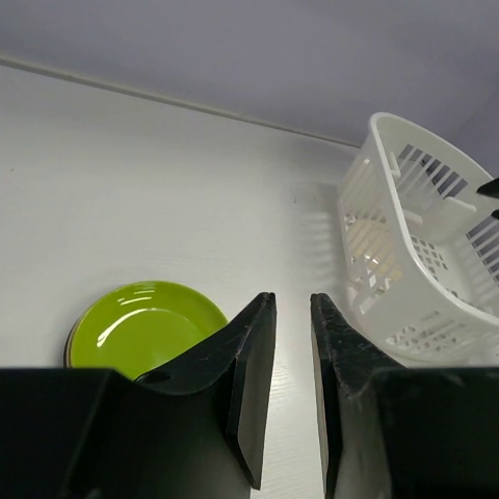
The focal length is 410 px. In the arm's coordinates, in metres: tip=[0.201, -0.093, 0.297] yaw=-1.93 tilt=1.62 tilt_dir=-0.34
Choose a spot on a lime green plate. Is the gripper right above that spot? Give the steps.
Lime green plate: at (143, 322)
Going straight down, the gripper lands at: (136, 479)
Offset right in the image ≈ -0.032 m
Offset up in the image ≈ 0.139 m
Image right, in the arm's axes = (cos(yaw), sin(yaw)) = (cos(-1.93), sin(-1.93)) = (-0.352, -0.936)
Image up, in the arm's axes = (-sin(yaw), cos(yaw)) = (0.936, -0.352)
Move = offset right * image right + offset up * image up = -0.032 * (-0.352, -0.936) + 0.139 * (0.936, -0.352) = (0.141, -0.019) m
New position = tip + move = (0.201, -0.093) + (0.141, -0.019) = (0.342, -0.112) m
Length of the move = sqrt(0.141^2 + (-0.019)^2) = 0.142 m
Lined up (within 0.02 m)? 0.142 >= 0.02, so no
